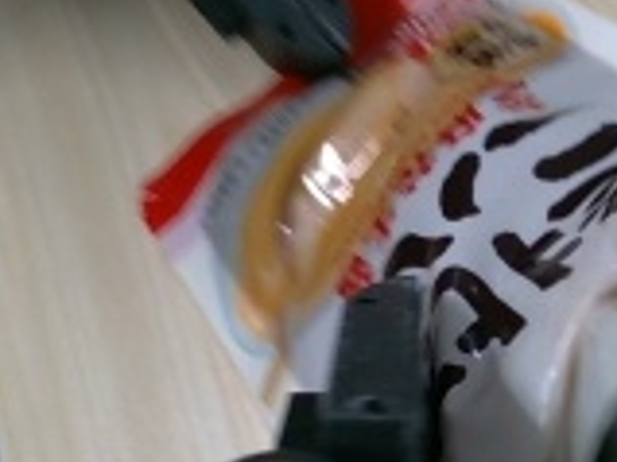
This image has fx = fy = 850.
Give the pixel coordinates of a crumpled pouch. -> 494,207
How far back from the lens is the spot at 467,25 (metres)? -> I'd estimate 0.158 metres.
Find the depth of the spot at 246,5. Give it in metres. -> 0.170 metres.
